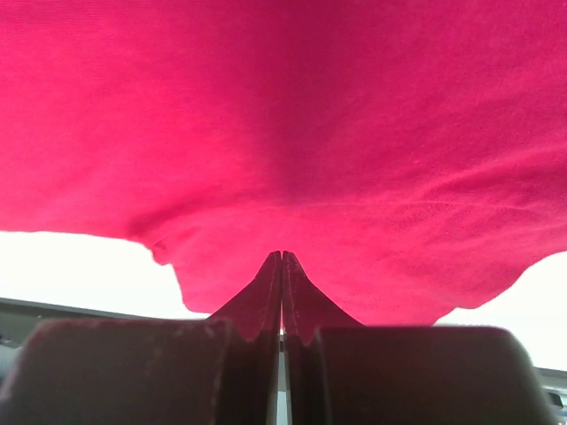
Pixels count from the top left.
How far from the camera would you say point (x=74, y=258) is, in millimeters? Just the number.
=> 246
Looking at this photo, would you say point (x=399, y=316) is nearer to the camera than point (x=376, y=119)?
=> no
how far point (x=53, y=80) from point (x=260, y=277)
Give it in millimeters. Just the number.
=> 110
